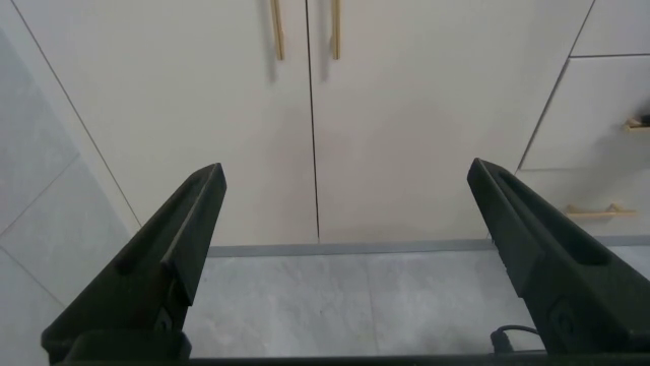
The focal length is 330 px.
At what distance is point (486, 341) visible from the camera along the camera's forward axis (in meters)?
0.703

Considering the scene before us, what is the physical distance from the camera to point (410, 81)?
520 mm

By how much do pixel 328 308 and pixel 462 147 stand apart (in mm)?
460

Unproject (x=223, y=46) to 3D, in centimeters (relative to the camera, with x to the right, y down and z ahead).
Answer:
(-14.2, -20.5, 48.2)

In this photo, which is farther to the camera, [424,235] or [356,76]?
[424,235]

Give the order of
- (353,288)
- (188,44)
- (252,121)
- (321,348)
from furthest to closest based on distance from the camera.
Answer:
1. (353,288)
2. (321,348)
3. (252,121)
4. (188,44)

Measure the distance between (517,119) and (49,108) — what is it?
0.784 meters

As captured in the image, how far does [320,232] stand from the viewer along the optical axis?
0.753 metres

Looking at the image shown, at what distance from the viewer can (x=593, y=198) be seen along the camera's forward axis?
690mm

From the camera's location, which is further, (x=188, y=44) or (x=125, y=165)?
(x=125, y=165)

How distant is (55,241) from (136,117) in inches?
9.73

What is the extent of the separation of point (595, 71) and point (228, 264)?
84.8 cm

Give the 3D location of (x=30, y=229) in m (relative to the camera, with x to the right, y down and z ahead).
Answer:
(-0.448, 0.064, 0.511)

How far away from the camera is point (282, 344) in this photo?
0.715 meters

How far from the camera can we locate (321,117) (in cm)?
56.1

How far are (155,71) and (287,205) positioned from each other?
1.118 feet

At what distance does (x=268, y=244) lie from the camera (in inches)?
30.55

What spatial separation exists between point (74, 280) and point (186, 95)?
391 mm

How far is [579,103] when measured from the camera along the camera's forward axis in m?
0.545

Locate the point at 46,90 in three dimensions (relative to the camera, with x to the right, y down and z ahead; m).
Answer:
(-0.440, -0.155, 0.529)

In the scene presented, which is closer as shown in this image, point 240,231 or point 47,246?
point 47,246

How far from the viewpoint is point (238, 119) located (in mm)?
563

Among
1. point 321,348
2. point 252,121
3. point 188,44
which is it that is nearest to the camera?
point 188,44
